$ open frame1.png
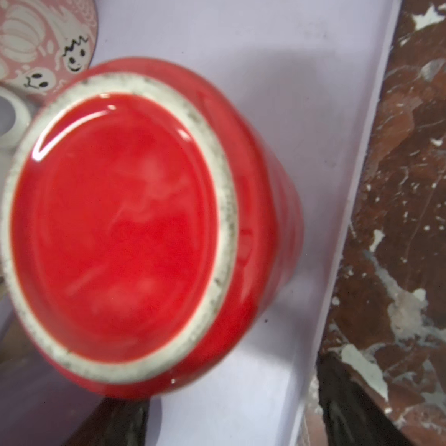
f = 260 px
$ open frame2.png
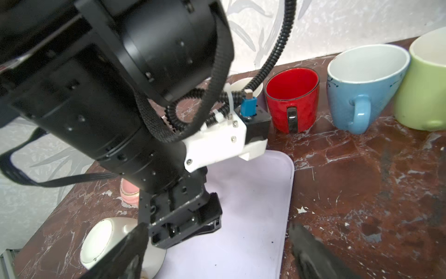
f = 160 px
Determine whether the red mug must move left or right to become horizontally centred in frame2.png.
Left.
